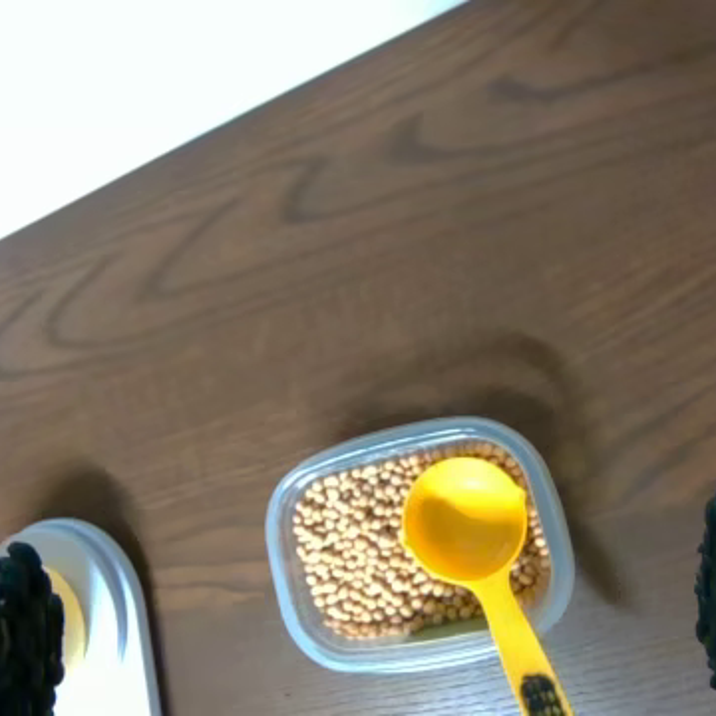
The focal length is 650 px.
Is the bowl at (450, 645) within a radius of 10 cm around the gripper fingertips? Nope
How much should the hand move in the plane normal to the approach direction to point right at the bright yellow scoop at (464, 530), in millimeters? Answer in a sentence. In the tool frame, pointing the fingers straight at the bright yellow scoop at (464, 530) calls for a shift of 58 mm to the right and 158 mm down.
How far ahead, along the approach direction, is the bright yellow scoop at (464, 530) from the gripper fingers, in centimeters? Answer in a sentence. Projected onto the approach axis, the distance from the fingertips to the bright yellow scoop at (464, 530) comes to 20.4 cm.
